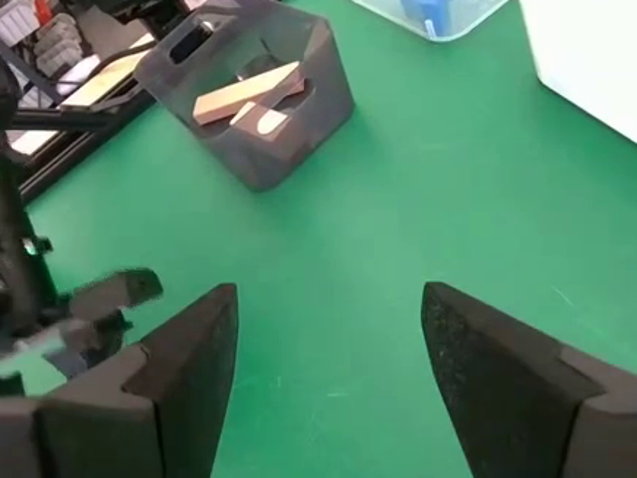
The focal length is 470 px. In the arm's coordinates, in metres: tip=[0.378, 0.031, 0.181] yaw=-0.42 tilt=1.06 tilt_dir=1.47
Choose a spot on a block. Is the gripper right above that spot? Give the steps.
Block: pixel (224, 101)
Spot straight below the gripper: (485, 440)
Gap right in the image: about -0.168 m
Gap up in the image: about 0.322 m
Image right, in the arm's axes = (cos(yaw), sin(yaw)) = (cos(-0.42), sin(-0.42)) = (0.913, -0.408)
Image up, in the arm's axes = (-sin(yaw), cos(yaw)) = (0.408, 0.913)
Move = gap right * image right + gap up * image up = -0.168 * (0.913, -0.408) + 0.322 * (0.408, 0.913) = (-0.022, 0.363) m
Target = tip + move = (0.378, 0.031) + (-0.022, 0.363) = (0.356, 0.394) m
Distance to move = sqrt((-0.022)^2 + 0.363^2) = 0.364 m
Lined up (within 0.02 m)? 0.364 >= 0.02, so no
